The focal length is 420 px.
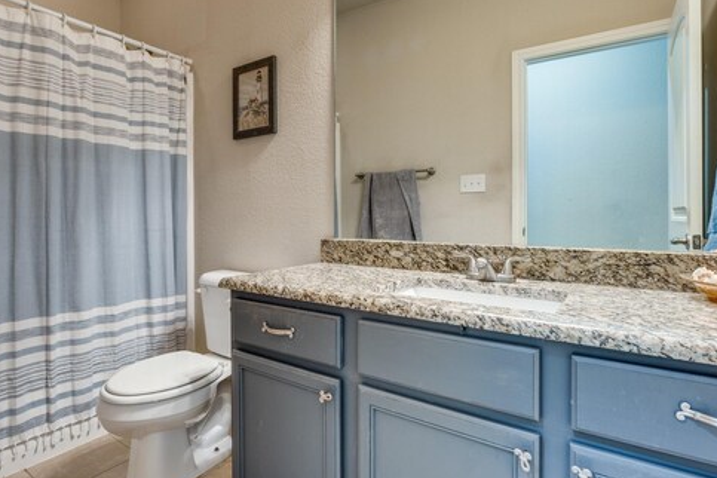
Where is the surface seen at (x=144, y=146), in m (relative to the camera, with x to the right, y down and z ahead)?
(-1.05, -0.46, 1.95)

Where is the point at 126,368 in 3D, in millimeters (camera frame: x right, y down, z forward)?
(-909, 505, 1592)

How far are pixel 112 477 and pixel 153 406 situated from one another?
1.76 feet

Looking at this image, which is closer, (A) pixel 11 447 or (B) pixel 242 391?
(B) pixel 242 391

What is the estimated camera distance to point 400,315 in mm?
1018

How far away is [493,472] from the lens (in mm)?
960

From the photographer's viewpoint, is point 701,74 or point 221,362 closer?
point 701,74

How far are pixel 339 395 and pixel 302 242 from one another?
2.75ft

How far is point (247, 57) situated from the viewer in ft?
6.42

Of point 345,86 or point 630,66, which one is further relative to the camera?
point 345,86

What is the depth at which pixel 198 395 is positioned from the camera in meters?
1.56

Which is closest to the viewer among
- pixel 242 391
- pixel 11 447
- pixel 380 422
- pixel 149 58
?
pixel 380 422

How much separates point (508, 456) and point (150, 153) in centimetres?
189

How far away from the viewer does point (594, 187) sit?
1307 mm

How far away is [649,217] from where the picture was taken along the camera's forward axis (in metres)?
1.26

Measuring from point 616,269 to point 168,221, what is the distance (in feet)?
6.15

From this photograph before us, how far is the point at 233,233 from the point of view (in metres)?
2.08

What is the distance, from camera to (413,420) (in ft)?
3.42

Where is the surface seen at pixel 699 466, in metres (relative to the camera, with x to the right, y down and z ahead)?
(0.56, 0.37, 0.79)

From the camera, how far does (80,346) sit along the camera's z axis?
1.75 metres

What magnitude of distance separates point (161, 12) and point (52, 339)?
1.86 m

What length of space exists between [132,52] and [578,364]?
2149 mm

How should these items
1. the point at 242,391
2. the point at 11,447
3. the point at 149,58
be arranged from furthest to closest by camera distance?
the point at 149,58 → the point at 11,447 → the point at 242,391
